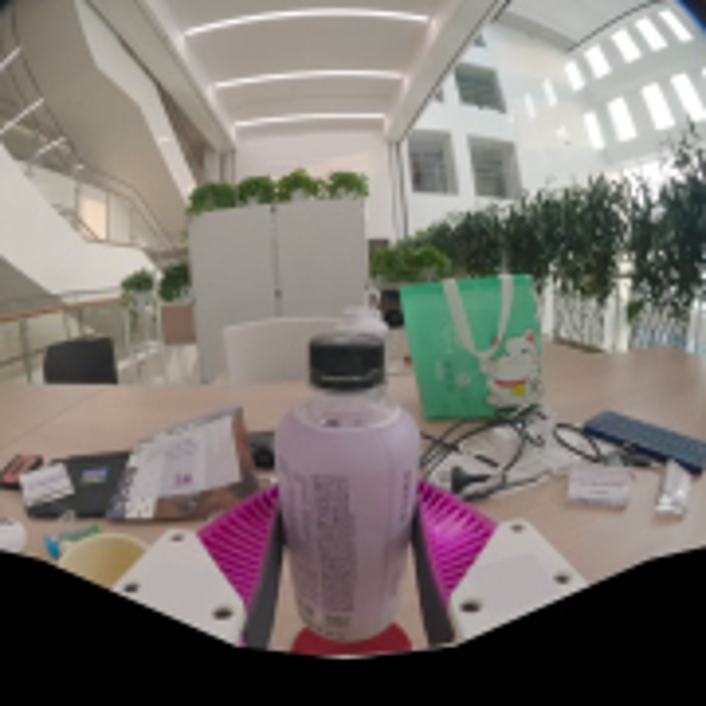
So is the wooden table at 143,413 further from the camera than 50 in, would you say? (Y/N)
N.

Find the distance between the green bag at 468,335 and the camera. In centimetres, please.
From the lens, the green bag at 468,335 is about 57.7 cm away.

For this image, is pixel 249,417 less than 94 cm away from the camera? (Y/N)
Y.

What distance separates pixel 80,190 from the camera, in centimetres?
In camera coordinates, pixel 80,190 has a depth of 334.9 cm.

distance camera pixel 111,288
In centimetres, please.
Pixel 111,288 lies at roughly 406.2 cm from the camera.

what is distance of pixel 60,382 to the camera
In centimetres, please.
From where the picture was taken, pixel 60,382 is about 119.8 cm away.

